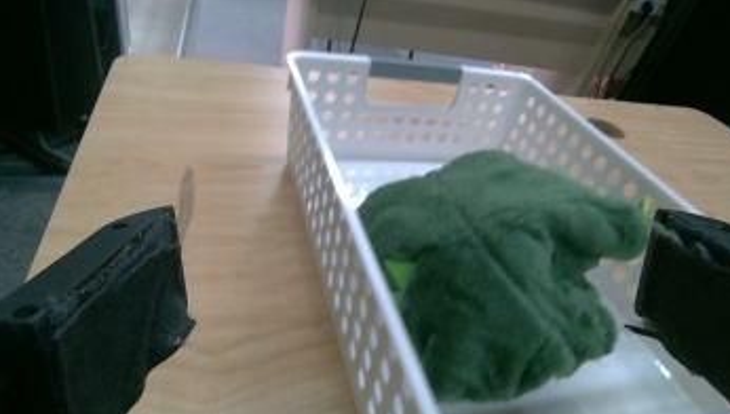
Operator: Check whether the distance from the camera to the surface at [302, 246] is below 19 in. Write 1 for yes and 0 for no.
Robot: 1
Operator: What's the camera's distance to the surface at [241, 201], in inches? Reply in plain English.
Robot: Around 12.2 in.
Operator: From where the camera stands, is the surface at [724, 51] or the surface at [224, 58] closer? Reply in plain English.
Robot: The surface at [724, 51] is closest.
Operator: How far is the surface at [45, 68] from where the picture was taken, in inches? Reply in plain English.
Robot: It's 43.5 in away.
